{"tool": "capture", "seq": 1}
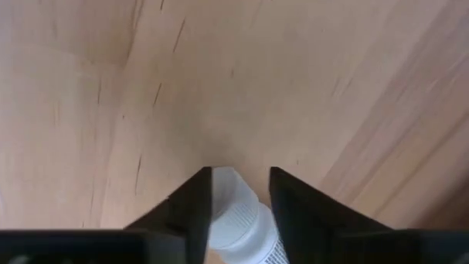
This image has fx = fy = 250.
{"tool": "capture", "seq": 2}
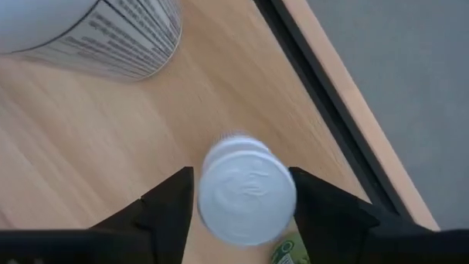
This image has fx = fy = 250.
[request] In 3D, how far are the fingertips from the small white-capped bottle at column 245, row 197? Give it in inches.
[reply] around 0.9 inches
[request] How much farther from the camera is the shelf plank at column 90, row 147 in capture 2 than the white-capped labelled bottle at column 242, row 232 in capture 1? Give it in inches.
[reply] 1.4 inches
